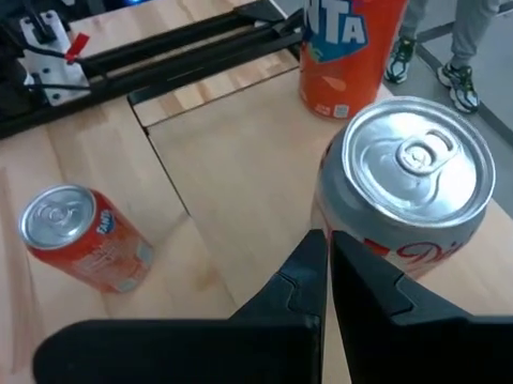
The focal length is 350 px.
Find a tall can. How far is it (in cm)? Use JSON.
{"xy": [79, 234], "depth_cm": 25.3}
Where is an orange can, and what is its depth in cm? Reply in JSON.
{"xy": [350, 25], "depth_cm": 20.5}
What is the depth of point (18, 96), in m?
0.411
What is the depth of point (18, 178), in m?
0.408
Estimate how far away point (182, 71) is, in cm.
49.6
